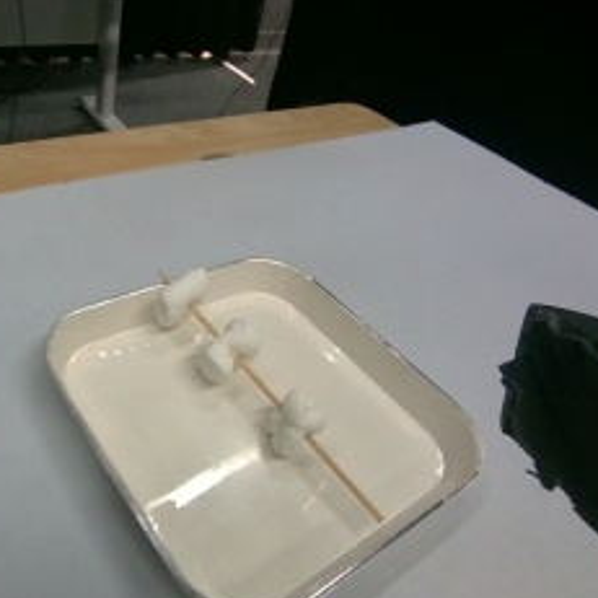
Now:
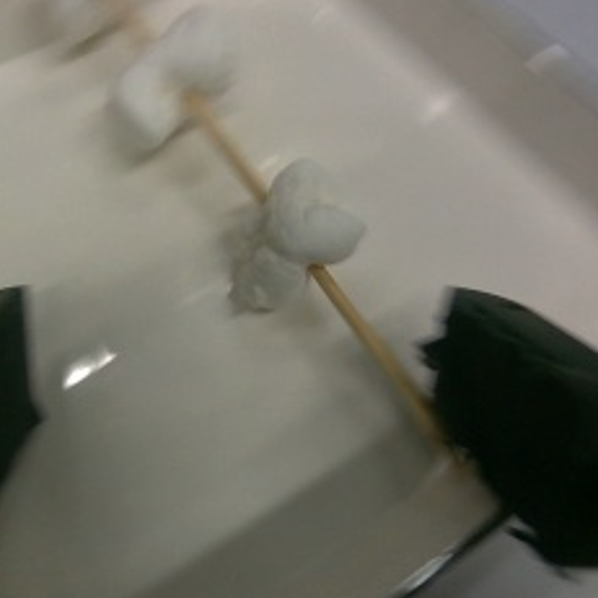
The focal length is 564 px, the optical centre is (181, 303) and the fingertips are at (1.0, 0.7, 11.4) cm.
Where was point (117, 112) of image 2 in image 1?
[205, 363]
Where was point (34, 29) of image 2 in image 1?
[145, 315]
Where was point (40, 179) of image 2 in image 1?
[158, 391]
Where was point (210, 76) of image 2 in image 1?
[250, 350]
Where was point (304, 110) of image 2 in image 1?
[289, 365]
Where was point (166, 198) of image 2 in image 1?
[224, 404]
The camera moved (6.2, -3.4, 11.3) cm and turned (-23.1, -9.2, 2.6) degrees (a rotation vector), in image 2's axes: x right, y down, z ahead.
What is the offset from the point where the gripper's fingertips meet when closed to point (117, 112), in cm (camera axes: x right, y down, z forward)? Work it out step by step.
Match in image 1: (205, 363)
Lens distortion: small
Corrected for the turn = (205, 363) rotated by (23.1, 9.2, -2.6) degrees = (299, 125)
Disparity in x = 299 - 117 = 182 px
Pixels from centre = 299 - 181 = 118 px
Depth = (focal length * move right - pixels from centre * move ahead) / disparity = (564 * 6.2 - 118 * 11.3) / 182 = (3496.8 - 1333.4) / 182 = 2163.4 / 182 = 11.9 cm
Right of the camera = (x - centre x) * depth / focal length = (117 - 181) * 11.9 / 564 = -1.4 cm
Down from the camera = (y - centre y) * depth / focal length = (112 - 303) * 11.9 / 564 = -4.0 cm
Offset = (right, down, depth) - fingertips = (-1.4, -4.0, 11.9) - (1.0, 0.7, 11.4) = (-2.4, -4.7, 0.5) cm
Between the fingers? no
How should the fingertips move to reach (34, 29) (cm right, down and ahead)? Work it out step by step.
Match in image 1: (145, 315)
Lens distortion: small
Corrected for the turn = (145, 315) rotated by (23.1, 9.2, -2.6) degrees = (233, 75)
Disparity in x = 233 - 34 = 199 px
Pixels from centre = 233 - 181 = 52 px
Depth = (focal length * move right - pixels from centre * move ahead) / disparity = (564 * 6.2 - 52 * 11.3) / 199 = (3496.8 - 587.6) / 199 = 2909.2 / 199 = 14.6 cm
Right of the camera = (x - centre x) * depth / focal length = (34 - 181) * 14.6 / 564 = -3.8 cm
Down from the camera = (y - centre y) * depth / focal length = (29 - 303) * 14.6 / 564 = -7.1 cm
Offset = (right, down, depth) - fingertips = (-3.8, -7.1, 14.6) - (1.0, 0.7, 11.4) = (-4.8, -7.8, 3.2) cm
Between the fingers? no
